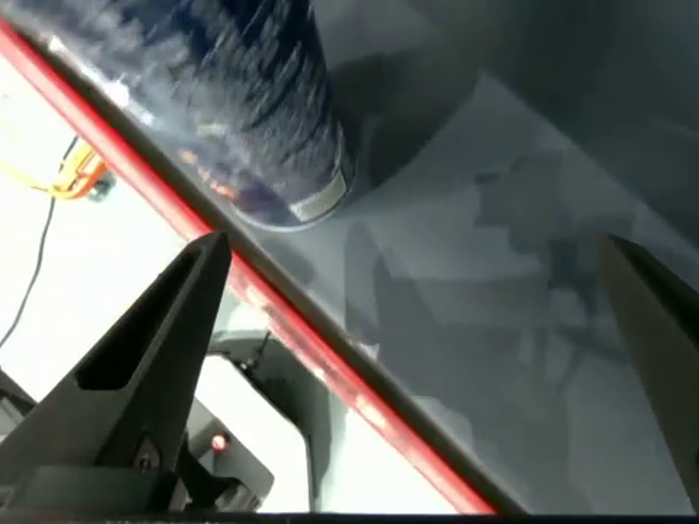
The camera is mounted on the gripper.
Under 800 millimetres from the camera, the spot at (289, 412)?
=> no
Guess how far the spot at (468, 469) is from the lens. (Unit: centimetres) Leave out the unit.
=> 22.1
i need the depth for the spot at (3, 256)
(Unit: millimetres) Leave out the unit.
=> 1426
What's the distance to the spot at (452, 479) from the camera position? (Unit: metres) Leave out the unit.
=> 0.222
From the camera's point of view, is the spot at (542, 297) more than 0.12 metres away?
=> yes
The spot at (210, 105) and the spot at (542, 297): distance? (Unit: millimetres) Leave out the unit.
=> 180
